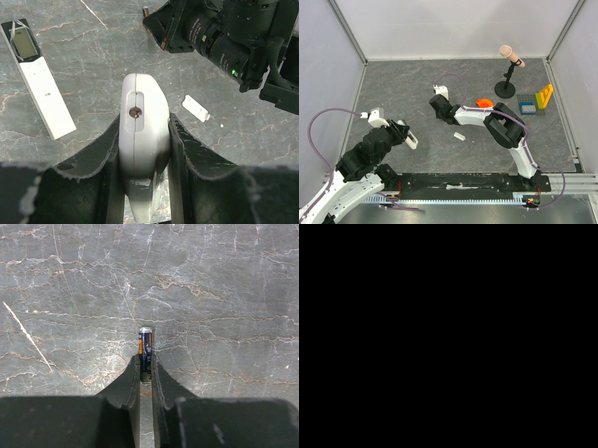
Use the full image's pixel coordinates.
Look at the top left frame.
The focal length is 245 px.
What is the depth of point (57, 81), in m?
0.327
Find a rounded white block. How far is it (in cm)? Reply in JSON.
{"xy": [144, 99], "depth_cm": 10.2}
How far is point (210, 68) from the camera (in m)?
0.479
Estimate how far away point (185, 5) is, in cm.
30.0
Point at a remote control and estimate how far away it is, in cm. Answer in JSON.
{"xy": [38, 81], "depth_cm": 29.1}
